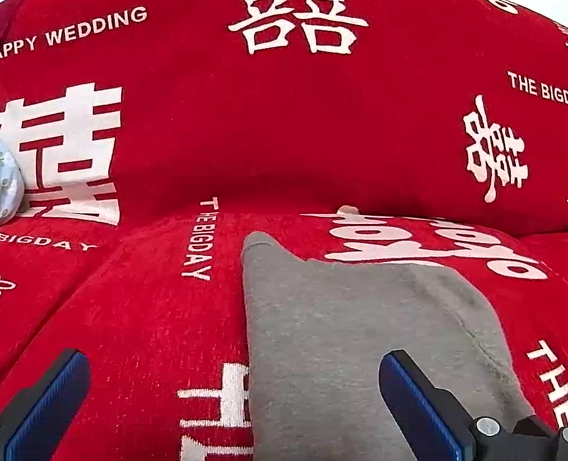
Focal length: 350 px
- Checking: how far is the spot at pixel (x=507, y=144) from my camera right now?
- Around 60.8 cm.
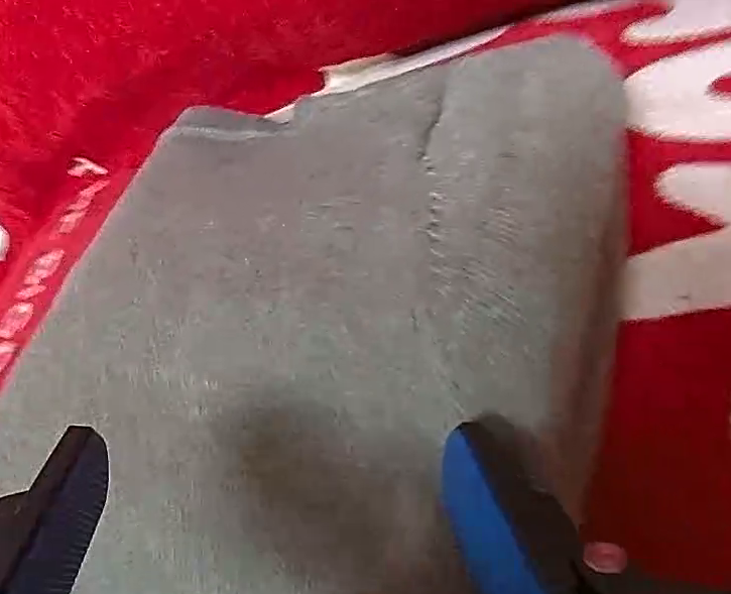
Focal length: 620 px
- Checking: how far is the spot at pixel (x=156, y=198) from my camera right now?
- Around 24.7 cm.
